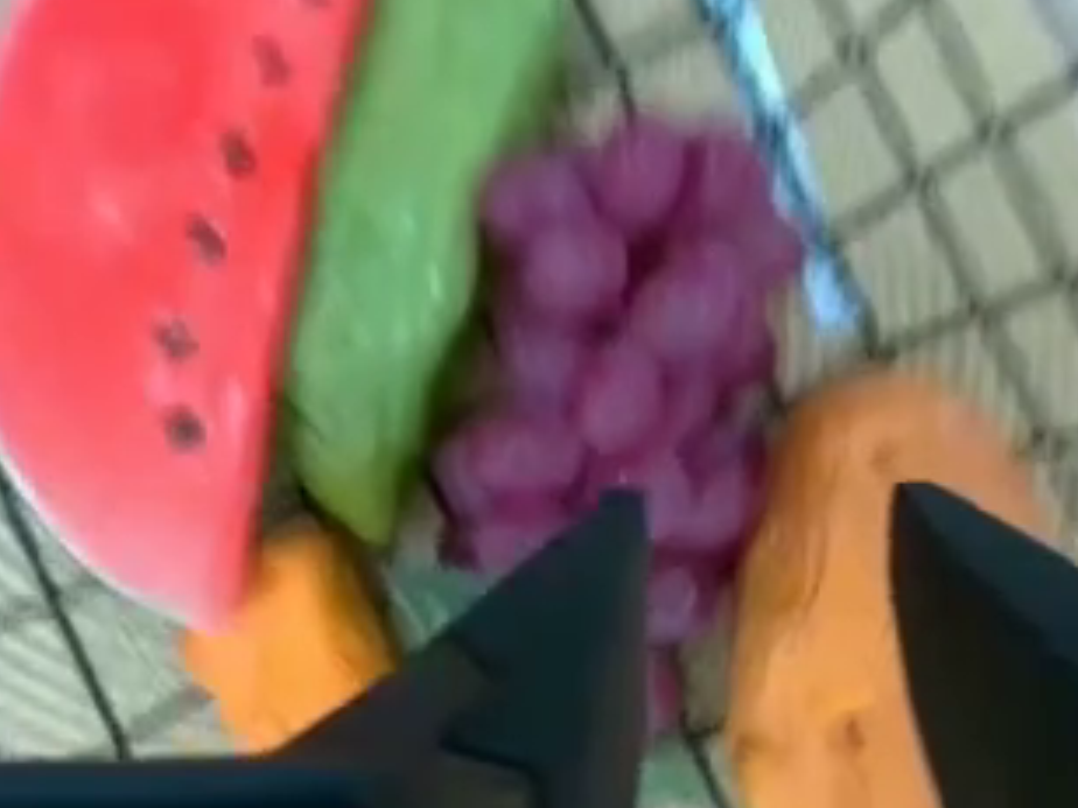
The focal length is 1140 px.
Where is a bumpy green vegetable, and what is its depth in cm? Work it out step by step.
Position in the image: (456, 68)
Opposite edges: (322, 186), (473, 231)
Size in the image = sqrt((473 - 322)^2 + (231 - 186)^2) = 158 px
Physical size ≈ 2.8 cm
Depth = focal length * physical size / size in the image = 1140 * 2.8 / 158 = 20.2 cm
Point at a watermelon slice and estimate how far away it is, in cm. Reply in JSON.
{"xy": [159, 82], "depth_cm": 19.9}
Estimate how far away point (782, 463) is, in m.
0.216
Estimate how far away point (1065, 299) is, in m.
0.263
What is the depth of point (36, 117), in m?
0.199
